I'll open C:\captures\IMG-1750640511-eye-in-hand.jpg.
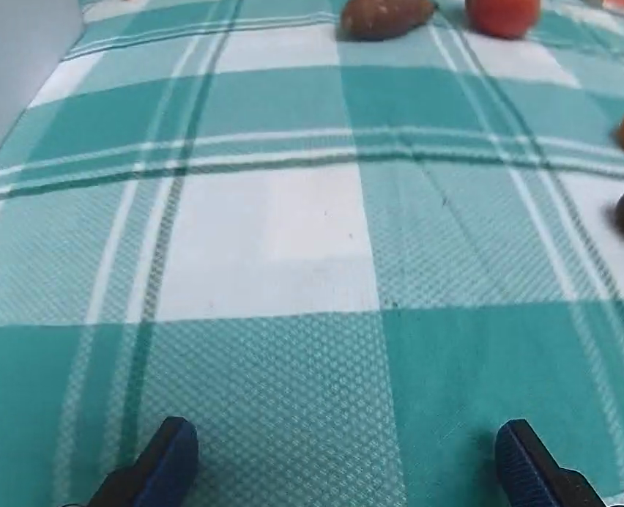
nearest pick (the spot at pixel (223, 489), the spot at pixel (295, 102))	The spot at pixel (223, 489).
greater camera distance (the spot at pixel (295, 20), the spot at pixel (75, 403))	The spot at pixel (295, 20).
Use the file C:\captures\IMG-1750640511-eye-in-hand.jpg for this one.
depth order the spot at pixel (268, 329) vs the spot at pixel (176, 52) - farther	The spot at pixel (176, 52).
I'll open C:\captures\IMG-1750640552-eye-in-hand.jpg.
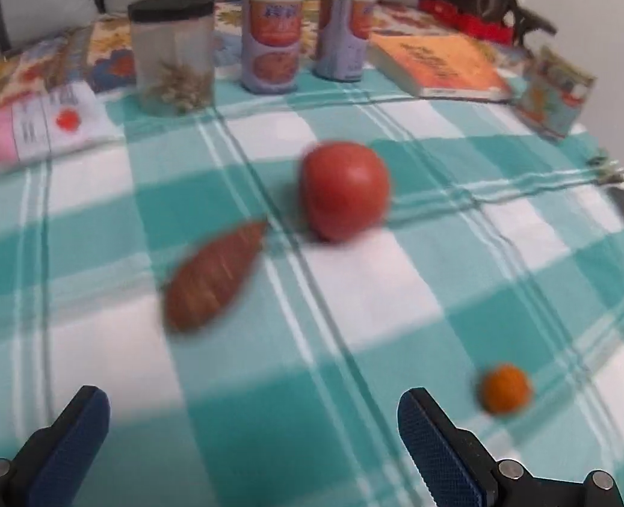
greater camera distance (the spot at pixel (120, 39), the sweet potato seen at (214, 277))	The spot at pixel (120, 39).
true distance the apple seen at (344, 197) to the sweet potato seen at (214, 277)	3.6 inches.
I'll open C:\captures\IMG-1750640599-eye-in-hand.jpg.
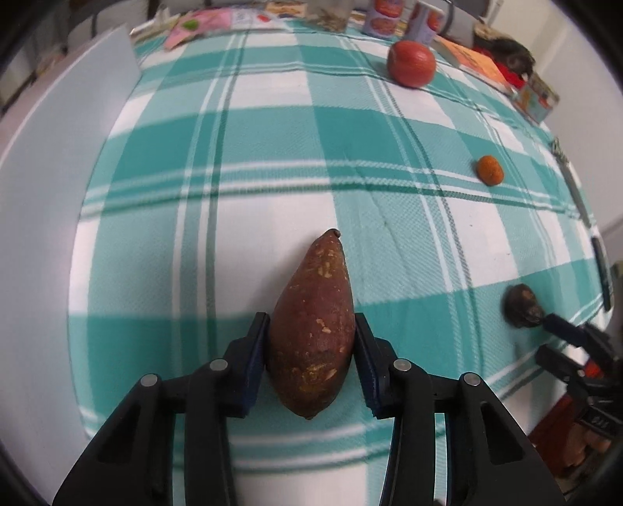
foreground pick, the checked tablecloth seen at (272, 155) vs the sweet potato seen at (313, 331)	The sweet potato.
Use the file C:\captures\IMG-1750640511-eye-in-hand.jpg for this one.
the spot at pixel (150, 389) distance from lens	5.1 inches.
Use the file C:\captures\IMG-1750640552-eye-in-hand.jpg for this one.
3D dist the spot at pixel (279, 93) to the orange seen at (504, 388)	13.9 inches.
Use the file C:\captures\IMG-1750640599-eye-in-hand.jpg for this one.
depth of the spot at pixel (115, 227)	5.3 inches.
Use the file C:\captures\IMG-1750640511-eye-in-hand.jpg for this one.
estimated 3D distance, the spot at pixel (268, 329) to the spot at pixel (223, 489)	2.1 inches.
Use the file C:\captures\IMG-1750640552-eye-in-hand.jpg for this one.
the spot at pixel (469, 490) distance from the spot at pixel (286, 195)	9.6 inches.
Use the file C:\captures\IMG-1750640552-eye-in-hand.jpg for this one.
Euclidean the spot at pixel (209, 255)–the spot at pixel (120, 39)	32.2 inches.
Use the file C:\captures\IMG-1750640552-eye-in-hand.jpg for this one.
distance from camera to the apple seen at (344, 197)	8.8 inches.
